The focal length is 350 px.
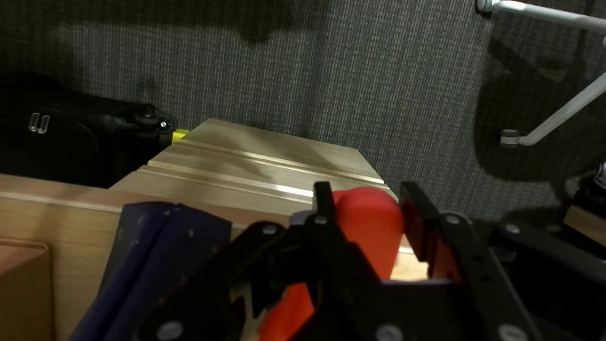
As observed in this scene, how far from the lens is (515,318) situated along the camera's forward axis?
73 mm

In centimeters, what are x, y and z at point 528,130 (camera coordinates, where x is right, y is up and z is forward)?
(64.7, 11.7, 100.8)

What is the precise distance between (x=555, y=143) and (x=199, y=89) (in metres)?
1.029

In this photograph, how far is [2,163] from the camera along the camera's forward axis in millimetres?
699

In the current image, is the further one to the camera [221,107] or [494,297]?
[221,107]

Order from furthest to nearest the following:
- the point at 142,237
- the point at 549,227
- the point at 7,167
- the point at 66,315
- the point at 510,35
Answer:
the point at 549,227, the point at 510,35, the point at 7,167, the point at 66,315, the point at 142,237

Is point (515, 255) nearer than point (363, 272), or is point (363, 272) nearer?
point (363, 272)

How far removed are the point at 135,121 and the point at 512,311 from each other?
809 mm

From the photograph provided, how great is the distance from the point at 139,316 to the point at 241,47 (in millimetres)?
858

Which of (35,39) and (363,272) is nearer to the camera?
(363,272)

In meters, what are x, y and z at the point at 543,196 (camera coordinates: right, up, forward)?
(0.735, -0.077, 1.074)

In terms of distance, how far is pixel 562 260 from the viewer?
0.102m

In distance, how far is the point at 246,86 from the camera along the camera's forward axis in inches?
36.18

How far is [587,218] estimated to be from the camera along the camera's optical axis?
105.2cm

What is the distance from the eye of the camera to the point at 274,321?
17.5cm

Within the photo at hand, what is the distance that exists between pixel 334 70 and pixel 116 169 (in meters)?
0.577

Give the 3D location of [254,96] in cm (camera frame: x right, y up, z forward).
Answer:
(-13.4, 19.9, 92.8)

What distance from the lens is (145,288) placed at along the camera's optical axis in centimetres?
12.8

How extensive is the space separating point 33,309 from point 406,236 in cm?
20.6

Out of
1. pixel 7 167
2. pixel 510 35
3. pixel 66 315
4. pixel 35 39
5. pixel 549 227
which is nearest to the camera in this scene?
pixel 66 315

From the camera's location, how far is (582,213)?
41.88 inches

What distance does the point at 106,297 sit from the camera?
0.120 meters

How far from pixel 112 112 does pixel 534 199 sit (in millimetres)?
1190
